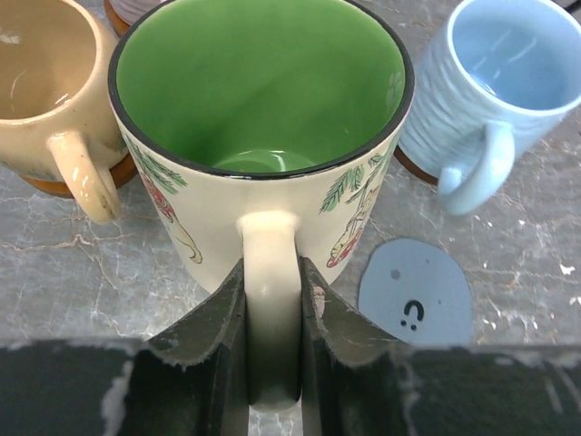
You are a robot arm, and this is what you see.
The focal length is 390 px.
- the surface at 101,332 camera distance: 251 mm
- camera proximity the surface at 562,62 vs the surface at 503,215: the surface at 562,62
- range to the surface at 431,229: 295 mm
